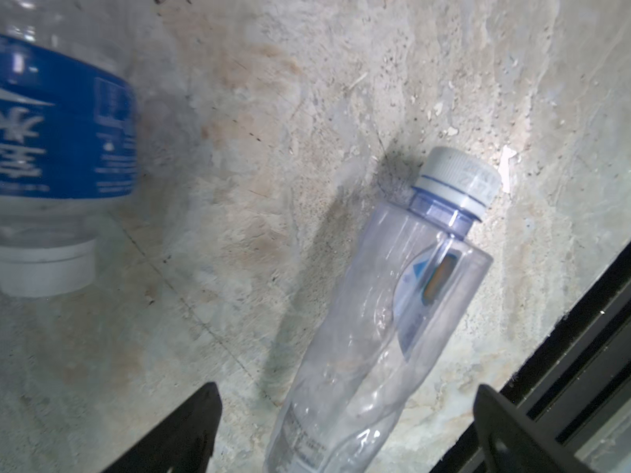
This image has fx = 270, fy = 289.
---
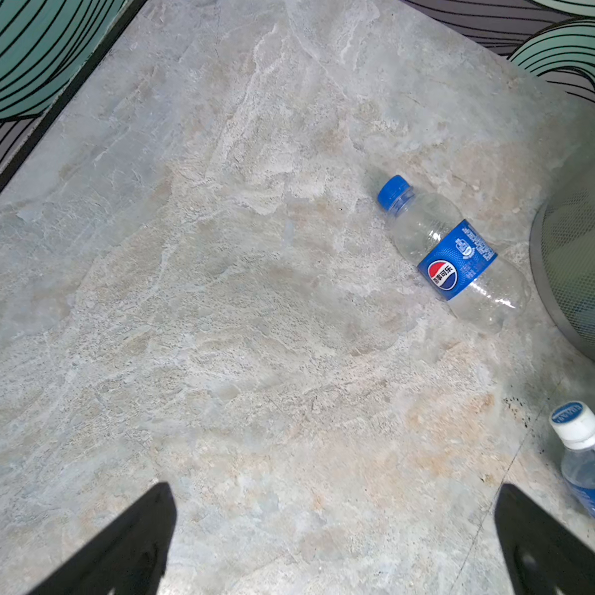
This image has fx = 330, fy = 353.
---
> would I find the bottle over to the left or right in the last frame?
Right.
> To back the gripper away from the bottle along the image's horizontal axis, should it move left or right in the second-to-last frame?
Left.
